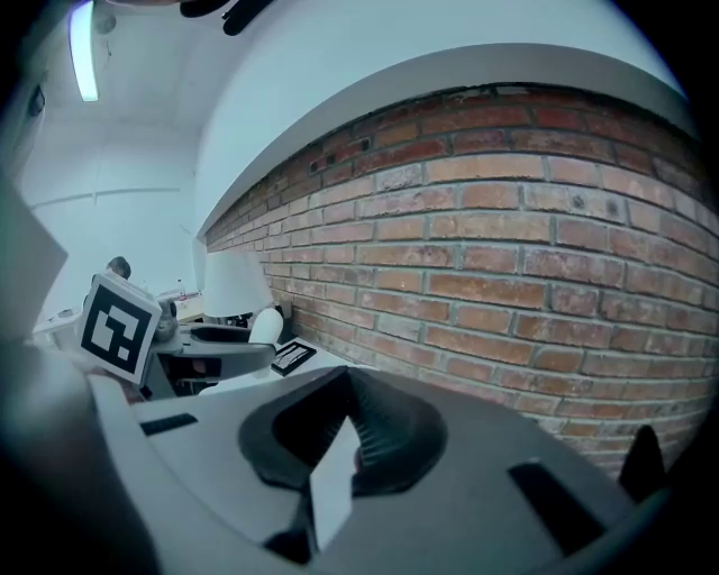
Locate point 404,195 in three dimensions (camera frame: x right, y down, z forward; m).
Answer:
(0.105, -0.196, 0.332)

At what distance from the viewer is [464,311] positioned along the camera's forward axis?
0.30 meters

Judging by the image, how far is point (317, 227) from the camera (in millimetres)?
506

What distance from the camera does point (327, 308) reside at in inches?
20.90

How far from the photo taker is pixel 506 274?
0.25 m

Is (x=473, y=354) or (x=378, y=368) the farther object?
(x=378, y=368)

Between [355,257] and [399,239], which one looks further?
[355,257]

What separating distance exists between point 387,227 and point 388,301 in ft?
0.57

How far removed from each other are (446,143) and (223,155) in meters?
1.04

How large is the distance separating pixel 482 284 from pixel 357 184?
0.36m

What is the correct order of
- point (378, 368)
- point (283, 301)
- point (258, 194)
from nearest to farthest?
point (378, 368) → point (283, 301) → point (258, 194)

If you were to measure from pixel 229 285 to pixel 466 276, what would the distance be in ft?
1.79

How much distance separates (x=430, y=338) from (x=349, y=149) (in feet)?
1.69

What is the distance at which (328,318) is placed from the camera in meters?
0.54

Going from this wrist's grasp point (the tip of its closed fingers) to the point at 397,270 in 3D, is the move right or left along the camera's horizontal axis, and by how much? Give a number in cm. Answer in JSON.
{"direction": "right", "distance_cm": 9.9}

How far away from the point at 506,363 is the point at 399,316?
253 mm

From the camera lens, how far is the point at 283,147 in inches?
15.73

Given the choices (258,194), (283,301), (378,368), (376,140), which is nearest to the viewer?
(376,140)

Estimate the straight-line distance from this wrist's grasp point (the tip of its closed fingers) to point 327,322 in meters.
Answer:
0.45

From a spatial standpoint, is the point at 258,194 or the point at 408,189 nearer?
the point at 408,189

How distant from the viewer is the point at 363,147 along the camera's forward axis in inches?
14.13

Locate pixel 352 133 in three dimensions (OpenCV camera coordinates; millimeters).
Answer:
(-11, -415, 365)

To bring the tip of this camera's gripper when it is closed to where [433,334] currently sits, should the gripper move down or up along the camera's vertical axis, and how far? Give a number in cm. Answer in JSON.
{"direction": "down", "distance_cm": 5.1}

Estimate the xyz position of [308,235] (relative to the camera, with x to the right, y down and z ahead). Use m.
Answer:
(-0.156, -0.168, 0.530)

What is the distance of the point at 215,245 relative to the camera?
4.487 ft

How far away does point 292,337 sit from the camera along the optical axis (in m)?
0.63

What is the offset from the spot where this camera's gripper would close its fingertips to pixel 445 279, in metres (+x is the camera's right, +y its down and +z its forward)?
(0.185, -0.068, 0.209)
